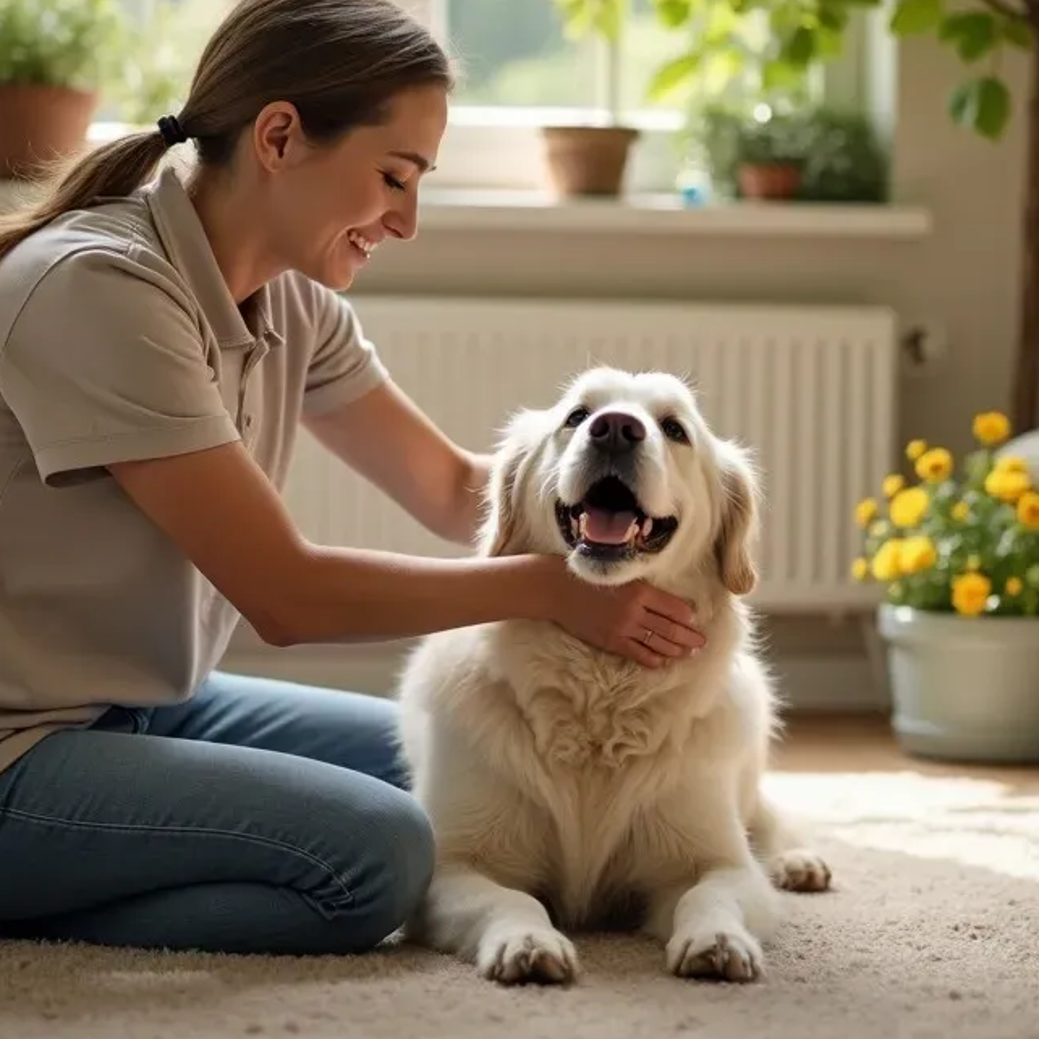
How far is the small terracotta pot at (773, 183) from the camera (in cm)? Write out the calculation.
Opposite edges: (737, 179), (801, 179)
Actual size ≈ 13.2 cm
Apparent size = 801 - 737 = 64 px
Focal length ≈ 1930 px
Distance from the camera = focal length · actual size / apparent size = 1930 · 13.2 / 64 = 398.1 cm
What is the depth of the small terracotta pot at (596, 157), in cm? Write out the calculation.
Opposite edges: (541, 135), (640, 135)
Actual size ≈ 20.3 cm
Apparent size = 640 - 541 = 99 px
Distance from the camera = focal length · actual size / apparent size = 1930 · 20.3 / 99 = 395.7 cm
